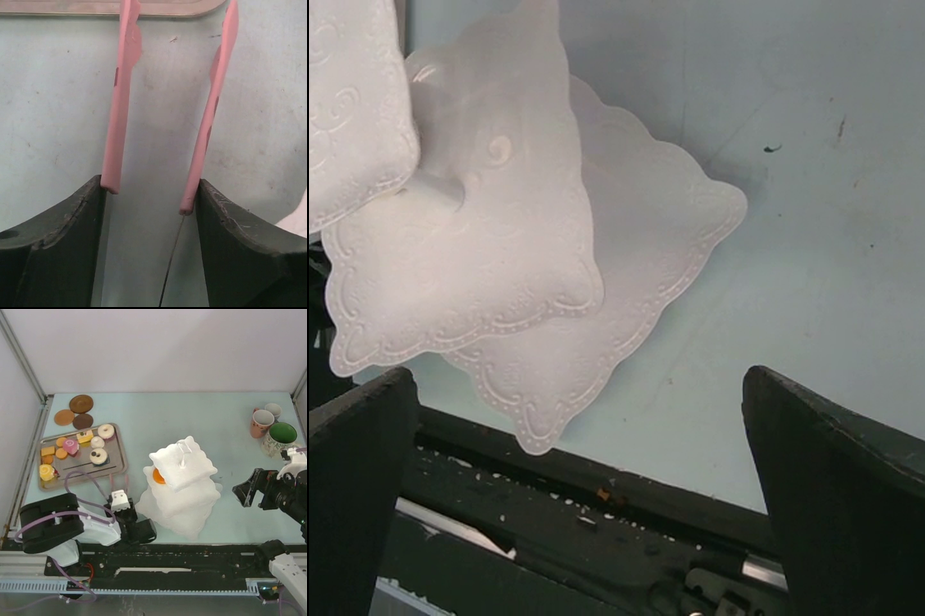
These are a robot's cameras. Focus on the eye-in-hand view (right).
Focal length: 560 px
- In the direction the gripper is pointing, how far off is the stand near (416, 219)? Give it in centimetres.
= 18.7
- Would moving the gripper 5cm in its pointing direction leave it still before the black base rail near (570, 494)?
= Yes
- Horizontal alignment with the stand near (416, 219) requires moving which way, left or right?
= left
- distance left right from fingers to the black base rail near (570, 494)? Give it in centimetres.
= left by 0.7
